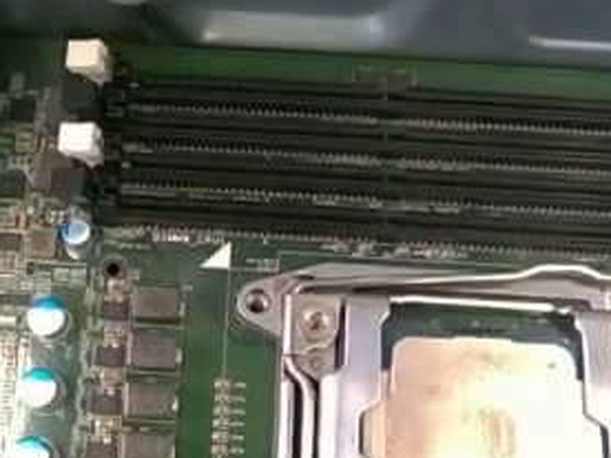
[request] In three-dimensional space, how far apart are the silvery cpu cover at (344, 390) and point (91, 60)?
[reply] Just about 0.088 m.
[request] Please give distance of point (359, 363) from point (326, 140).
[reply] Just about 0.052 m.
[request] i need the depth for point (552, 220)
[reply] The depth is 0.205 m.
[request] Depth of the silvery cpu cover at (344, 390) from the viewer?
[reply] The silvery cpu cover at (344, 390) sits about 0.183 m away.
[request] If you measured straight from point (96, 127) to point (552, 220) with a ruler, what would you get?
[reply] My estimate is 0.104 m.
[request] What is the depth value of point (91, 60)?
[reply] Its depth is about 0.187 m.
